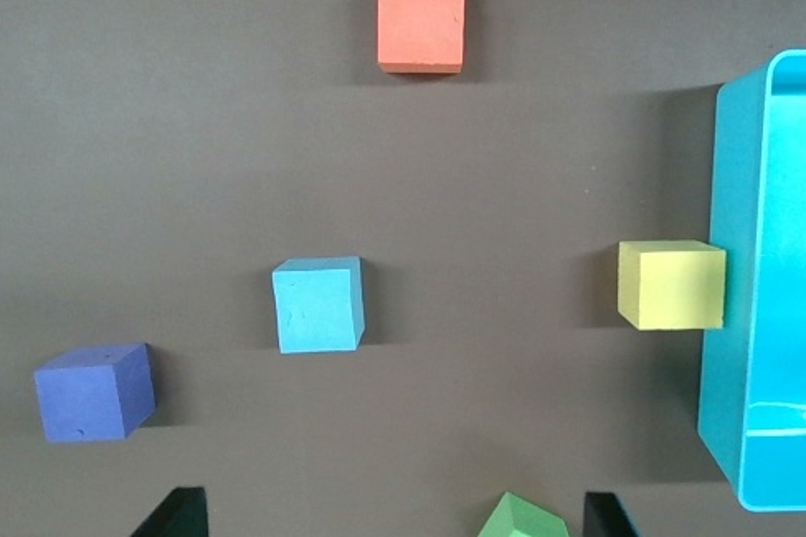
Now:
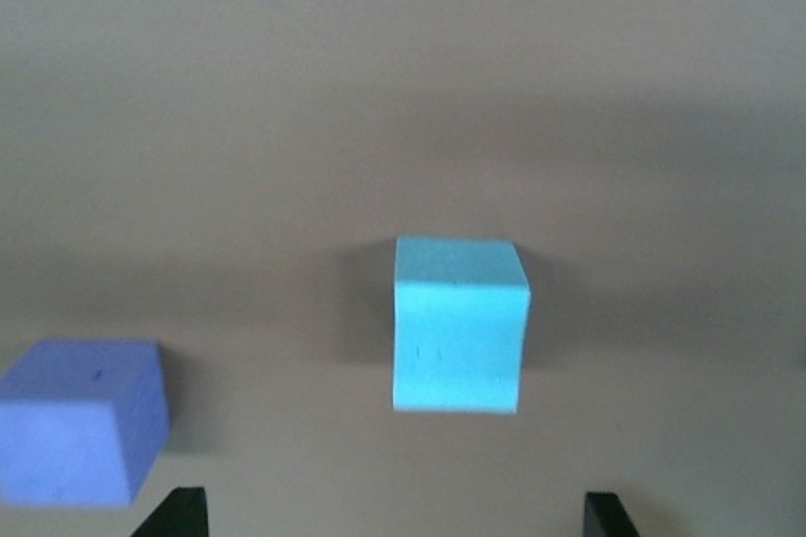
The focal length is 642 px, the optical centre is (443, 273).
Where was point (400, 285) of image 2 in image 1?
[275, 272]
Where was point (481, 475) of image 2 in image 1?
[367, 427]
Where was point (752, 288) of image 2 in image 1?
[521, 273]
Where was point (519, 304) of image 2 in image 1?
[347, 278]
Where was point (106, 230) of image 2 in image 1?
[115, 270]
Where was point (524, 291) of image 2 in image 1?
[349, 270]
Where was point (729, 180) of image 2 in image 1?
[486, 204]
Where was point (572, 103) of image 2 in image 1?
[380, 168]
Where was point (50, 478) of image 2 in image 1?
[76, 419]
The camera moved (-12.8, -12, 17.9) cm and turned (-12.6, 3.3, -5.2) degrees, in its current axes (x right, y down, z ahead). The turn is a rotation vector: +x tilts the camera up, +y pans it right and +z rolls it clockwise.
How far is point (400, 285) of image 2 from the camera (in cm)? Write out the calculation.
Match in image 1: (275, 272)
Lens distortion: small
With the camera's turn undone = (275, 272) rotated by (12.6, -3.3, 5.2) degrees = (237, 109)
Disparity in y = 109 - 285 = -176 px
Pixels from centre = 109 - 273 = -164 px
Depth = (focal length × move down - pixels from centre × move ahead) / disparity = (642 × (-12) - (-164) × 17.9) / (-176) = (-7704 - (-2935.6)) / (-176) = -4768.4 / (-176) = 27.1 cm
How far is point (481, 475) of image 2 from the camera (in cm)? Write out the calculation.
Match in image 1: (367, 427)
Lens distortion: small
With the camera's turn undone = (367, 427) rotated by (12.6, -3.3, 5.2) degrees = (325, 275)
Disparity in y = 275 - 475 = -200 px
Pixels from centre = 275 - 273 = 2 px
Depth = (focal length × move down - pixels from centre × move ahead) / disparity = (642 × (-12) - 2 × 17.9) / (-200) = (-7704 - 35.8) / (-200) = -7739.8 / (-200) = 38.7 cm
